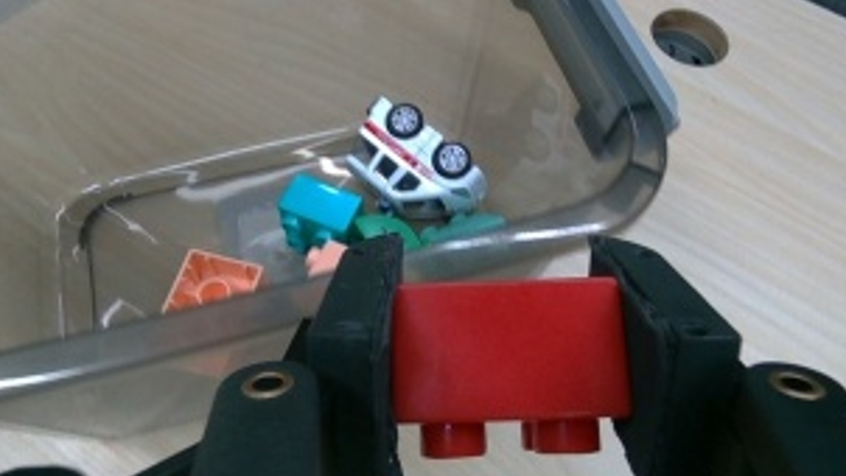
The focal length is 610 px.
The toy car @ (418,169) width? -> Maybe 42mm.
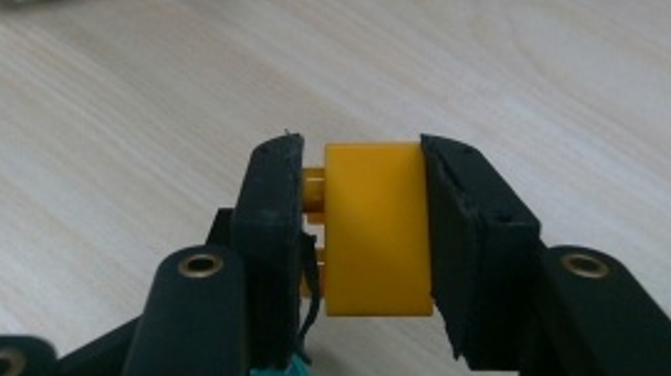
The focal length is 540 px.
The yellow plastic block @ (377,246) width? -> Maybe 17mm.
